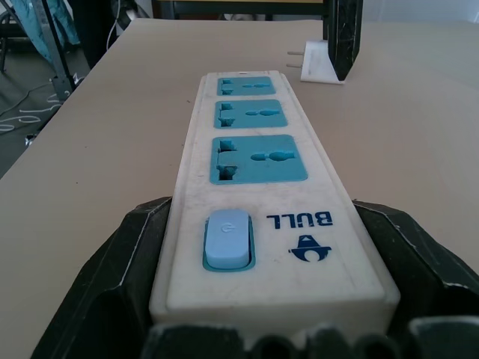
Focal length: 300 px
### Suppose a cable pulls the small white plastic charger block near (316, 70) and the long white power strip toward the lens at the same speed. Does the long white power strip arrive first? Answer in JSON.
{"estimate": "yes"}

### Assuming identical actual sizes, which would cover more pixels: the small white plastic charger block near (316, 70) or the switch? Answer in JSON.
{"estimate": "the switch"}

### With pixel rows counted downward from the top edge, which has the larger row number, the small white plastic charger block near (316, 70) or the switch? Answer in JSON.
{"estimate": "the switch"}

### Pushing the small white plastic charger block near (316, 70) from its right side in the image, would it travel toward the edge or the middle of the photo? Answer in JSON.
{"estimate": "the middle"}

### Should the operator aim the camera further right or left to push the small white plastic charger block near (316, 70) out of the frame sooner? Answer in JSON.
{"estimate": "left"}

